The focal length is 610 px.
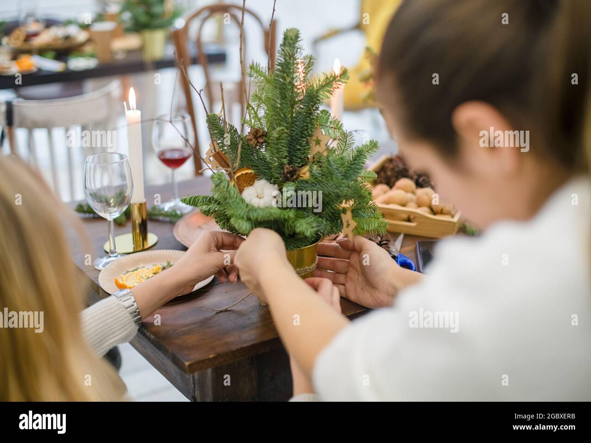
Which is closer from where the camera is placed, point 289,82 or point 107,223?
point 289,82

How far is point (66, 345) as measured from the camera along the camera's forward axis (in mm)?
761

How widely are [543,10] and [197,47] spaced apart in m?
2.11

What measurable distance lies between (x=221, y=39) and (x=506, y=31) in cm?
474

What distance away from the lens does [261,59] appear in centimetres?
588

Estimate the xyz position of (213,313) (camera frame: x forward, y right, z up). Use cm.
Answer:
(102, -14, -15)

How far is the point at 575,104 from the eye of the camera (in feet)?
2.10

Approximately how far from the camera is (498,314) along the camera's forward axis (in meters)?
0.62

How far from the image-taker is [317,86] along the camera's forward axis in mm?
951

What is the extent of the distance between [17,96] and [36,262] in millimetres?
3336

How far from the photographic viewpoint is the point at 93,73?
312cm

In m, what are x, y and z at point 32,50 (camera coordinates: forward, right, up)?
(3.22, -1.39, 0.91)

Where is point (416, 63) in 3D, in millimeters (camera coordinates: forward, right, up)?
(689, 138, 179)

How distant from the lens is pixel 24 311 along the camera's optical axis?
71 centimetres

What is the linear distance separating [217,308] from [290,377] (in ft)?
0.63

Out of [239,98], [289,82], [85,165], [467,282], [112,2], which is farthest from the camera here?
[112,2]

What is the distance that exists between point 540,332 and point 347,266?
503mm

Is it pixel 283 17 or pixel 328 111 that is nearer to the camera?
pixel 328 111

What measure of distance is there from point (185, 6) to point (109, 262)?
4.58 m

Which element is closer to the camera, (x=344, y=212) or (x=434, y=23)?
(x=434, y=23)

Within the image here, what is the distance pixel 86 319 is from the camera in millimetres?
963

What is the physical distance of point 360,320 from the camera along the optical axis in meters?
0.77

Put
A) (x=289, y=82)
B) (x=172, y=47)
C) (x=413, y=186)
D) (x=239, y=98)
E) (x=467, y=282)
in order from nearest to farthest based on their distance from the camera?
(x=467, y=282), (x=289, y=82), (x=413, y=186), (x=239, y=98), (x=172, y=47)
